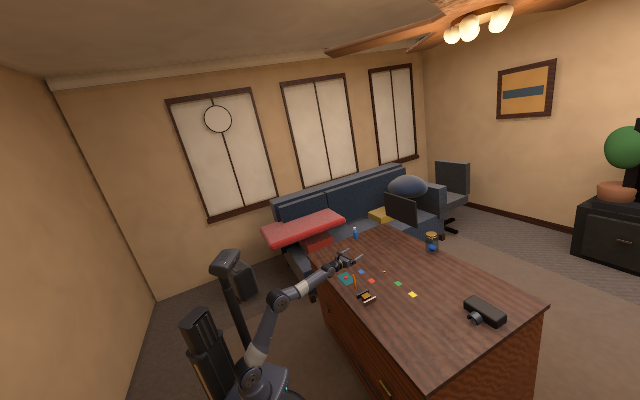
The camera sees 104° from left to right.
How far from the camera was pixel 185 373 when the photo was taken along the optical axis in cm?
224.9

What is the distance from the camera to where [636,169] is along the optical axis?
2.217 m

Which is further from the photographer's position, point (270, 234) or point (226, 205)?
point (226, 205)

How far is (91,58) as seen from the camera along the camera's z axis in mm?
2210

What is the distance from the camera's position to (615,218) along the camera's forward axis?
7.599 ft

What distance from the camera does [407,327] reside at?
4.325 ft

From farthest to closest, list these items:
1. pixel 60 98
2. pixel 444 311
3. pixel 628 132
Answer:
pixel 60 98 > pixel 628 132 > pixel 444 311

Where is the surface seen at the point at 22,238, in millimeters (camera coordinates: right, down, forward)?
(-1962, 254, 1645)

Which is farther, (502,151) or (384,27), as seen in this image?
(502,151)

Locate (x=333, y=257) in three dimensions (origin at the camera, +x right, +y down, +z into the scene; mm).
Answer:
(113, 480, 2082)

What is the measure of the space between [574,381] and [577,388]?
46 mm

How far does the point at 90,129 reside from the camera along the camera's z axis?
2.691m

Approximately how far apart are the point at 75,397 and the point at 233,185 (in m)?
2.357

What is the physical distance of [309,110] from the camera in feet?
11.818

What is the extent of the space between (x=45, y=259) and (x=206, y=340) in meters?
1.523

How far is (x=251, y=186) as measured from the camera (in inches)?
138.28

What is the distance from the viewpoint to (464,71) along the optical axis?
11.850 ft

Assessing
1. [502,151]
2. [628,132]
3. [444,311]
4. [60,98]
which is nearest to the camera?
[444,311]

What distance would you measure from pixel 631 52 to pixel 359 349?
11.385 ft

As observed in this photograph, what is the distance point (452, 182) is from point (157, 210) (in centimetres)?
395.5

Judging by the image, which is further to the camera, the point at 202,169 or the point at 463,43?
the point at 463,43

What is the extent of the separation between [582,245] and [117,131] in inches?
201.62

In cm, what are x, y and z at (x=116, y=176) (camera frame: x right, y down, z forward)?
(-234.5, -27.1, 287.5)
